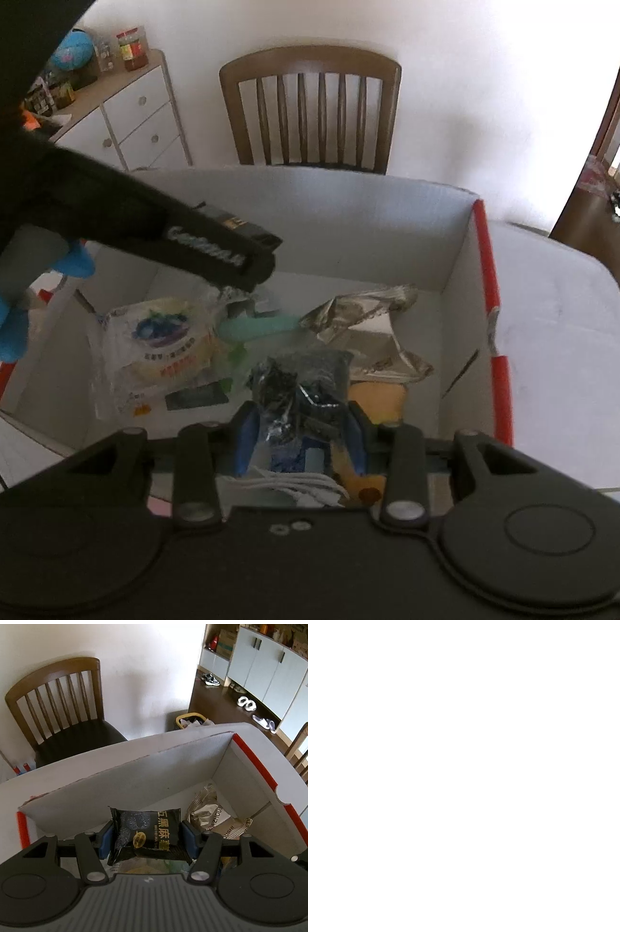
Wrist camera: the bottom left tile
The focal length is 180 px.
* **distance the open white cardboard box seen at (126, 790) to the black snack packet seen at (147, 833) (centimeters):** 8.8
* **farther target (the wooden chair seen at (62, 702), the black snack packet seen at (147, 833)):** wooden chair
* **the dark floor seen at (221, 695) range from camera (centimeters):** 204.6
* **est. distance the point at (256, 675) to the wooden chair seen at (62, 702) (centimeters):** 206.9
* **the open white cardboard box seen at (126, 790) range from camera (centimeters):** 20.7
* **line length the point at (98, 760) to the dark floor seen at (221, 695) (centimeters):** 225.9
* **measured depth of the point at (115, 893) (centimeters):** 4.9
